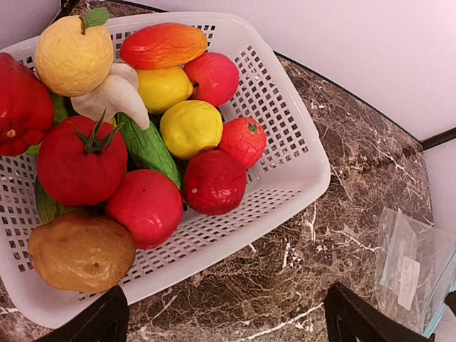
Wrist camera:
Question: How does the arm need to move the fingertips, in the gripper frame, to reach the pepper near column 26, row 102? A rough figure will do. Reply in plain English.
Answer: Expressed in the hand's own frame, the displacement to the pepper near column 26, row 102 is 147 millimeters to the left, 79 millimeters up and 81 millimeters forward.

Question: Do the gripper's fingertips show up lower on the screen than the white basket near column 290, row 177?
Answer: Yes.

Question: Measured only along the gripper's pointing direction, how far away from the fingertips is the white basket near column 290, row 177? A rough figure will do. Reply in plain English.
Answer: Looking down the gripper's axis, the fingertips are behind the white basket near column 290, row 177 by 210 millimeters.

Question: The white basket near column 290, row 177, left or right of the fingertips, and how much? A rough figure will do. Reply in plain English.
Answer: Taken left-right from the claw, the white basket near column 290, row 177 is located 83 millimeters to the right.

